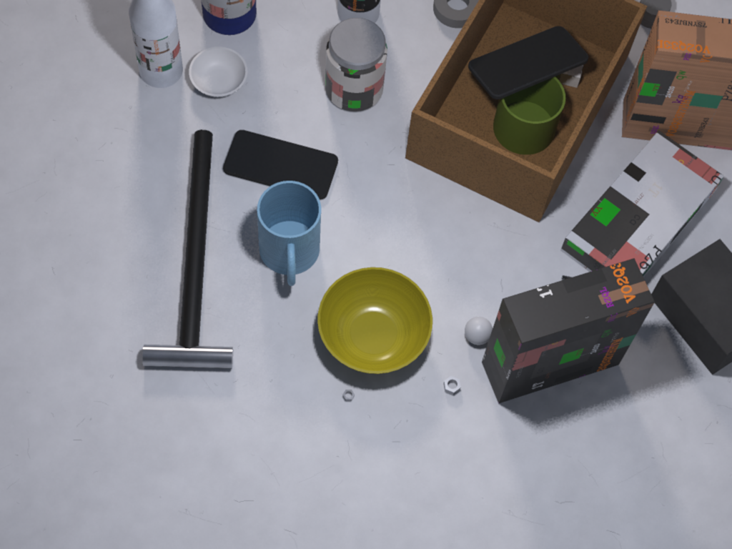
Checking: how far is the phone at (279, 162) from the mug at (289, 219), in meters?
0.09 meters

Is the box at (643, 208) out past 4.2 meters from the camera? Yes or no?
no

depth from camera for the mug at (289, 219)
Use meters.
1.86 meters

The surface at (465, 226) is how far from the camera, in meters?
1.88 meters

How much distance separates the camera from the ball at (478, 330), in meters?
1.78 meters

